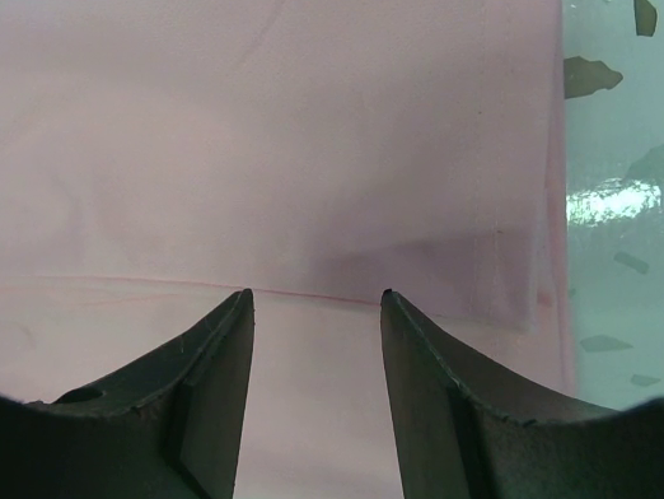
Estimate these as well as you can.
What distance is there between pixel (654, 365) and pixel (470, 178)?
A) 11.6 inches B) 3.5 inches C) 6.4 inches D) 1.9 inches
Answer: B
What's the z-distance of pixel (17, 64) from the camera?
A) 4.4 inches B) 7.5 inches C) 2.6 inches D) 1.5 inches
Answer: B
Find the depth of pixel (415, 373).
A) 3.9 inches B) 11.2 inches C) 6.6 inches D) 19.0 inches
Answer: A
